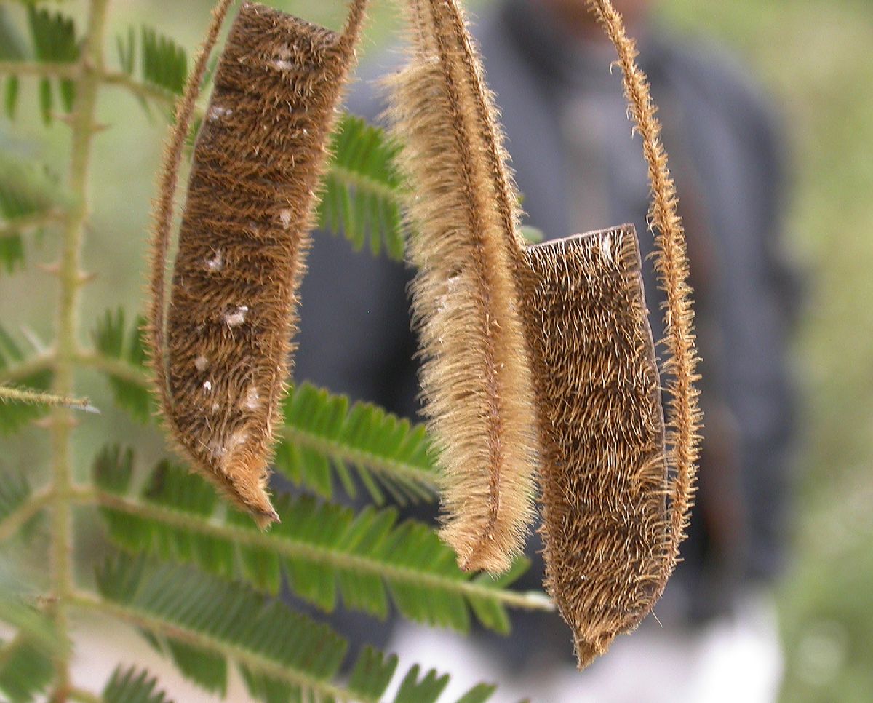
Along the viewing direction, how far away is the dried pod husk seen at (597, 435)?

14.0 cm

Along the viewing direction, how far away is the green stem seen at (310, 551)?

17.4 cm

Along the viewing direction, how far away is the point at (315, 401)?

17.0 cm

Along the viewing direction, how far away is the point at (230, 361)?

14.1 cm

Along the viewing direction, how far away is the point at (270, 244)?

14.2 cm

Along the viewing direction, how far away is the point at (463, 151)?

14.0 cm

